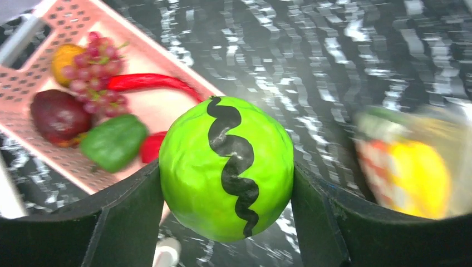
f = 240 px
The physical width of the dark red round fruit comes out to 7.9 cm.
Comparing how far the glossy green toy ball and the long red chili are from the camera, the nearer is the glossy green toy ball.
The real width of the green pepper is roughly 8.4 cm.
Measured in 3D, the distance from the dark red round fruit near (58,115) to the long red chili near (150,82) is 13.2 cm.
